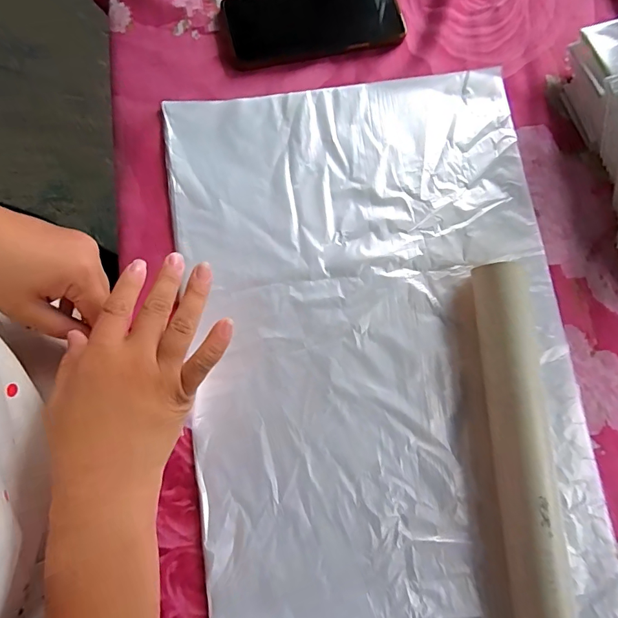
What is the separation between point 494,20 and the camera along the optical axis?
1.275ft

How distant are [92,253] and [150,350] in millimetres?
91

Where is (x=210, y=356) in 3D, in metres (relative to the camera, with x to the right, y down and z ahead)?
(-0.060, 0.028, 0.241)

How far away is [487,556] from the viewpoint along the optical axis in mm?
313

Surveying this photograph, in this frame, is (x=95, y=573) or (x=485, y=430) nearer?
(x=95, y=573)

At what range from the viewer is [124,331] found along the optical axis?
0.241 meters

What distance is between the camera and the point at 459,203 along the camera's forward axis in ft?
1.153

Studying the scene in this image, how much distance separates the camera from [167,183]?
34.2 cm

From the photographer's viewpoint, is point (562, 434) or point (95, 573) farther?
point (562, 434)

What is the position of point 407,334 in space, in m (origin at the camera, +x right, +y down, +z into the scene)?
(0.078, 0.020, 0.332)

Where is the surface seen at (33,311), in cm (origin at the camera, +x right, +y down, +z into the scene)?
(-18.1, 0.1, 25.8)

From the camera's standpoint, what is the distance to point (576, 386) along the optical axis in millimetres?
336

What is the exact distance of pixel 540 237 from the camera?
0.352 m

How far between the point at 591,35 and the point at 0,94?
123.4 cm

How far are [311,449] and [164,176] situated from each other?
260 mm

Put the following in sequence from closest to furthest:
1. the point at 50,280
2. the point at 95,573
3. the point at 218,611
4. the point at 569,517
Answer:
the point at 95,573 < the point at 50,280 < the point at 218,611 < the point at 569,517

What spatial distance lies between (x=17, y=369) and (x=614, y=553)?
1.458 ft

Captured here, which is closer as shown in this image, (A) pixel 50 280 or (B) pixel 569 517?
(A) pixel 50 280

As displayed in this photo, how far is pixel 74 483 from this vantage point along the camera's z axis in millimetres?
205

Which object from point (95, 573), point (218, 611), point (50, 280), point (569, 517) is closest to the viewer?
point (95, 573)

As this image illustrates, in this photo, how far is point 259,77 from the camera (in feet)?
1.183

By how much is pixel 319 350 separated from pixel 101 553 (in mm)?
190

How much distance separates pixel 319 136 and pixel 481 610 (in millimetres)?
391
